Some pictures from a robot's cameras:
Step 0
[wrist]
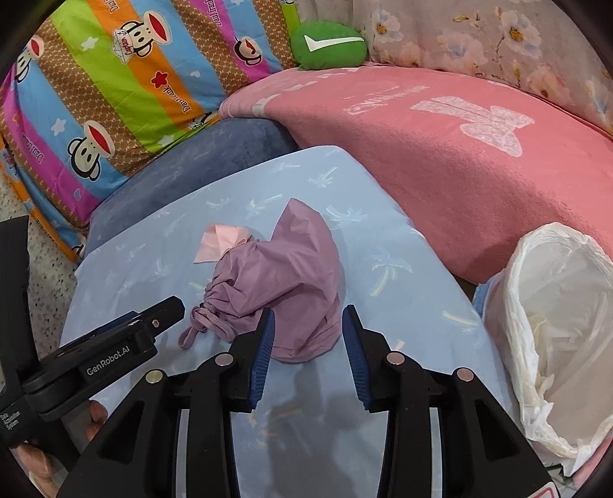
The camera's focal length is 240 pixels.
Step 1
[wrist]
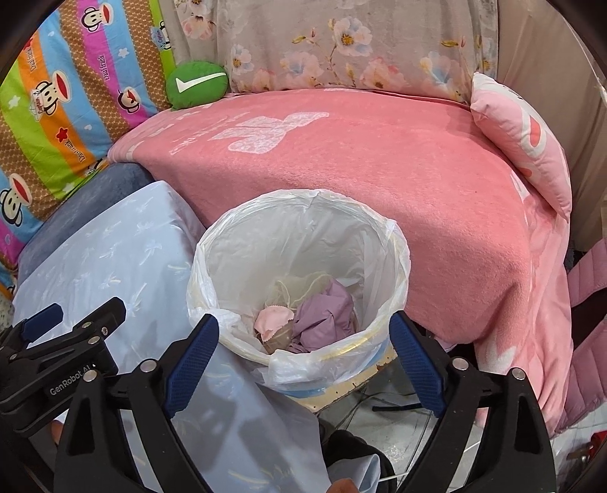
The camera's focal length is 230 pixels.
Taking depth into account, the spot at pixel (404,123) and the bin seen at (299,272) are 41.8 centimetres apart.
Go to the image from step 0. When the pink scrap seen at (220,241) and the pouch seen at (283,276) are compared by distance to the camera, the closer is the pouch.
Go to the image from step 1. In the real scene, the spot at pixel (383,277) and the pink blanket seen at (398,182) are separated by 13.4 centimetres, point to point.
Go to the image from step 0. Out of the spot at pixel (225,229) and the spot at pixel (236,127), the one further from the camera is the spot at pixel (236,127).
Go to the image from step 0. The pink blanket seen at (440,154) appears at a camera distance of 27.2 centimetres.
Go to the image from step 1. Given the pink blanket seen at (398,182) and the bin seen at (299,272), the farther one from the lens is the bin.
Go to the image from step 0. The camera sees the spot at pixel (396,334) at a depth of 16.7 centimetres.
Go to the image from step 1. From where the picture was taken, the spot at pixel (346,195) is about 31.2 centimetres away.
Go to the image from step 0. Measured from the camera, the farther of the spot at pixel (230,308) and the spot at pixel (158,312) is the spot at pixel (230,308).
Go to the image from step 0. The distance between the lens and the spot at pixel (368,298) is 19.3 centimetres.
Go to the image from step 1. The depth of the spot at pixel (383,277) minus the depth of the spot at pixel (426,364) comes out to 21.0 centimetres.
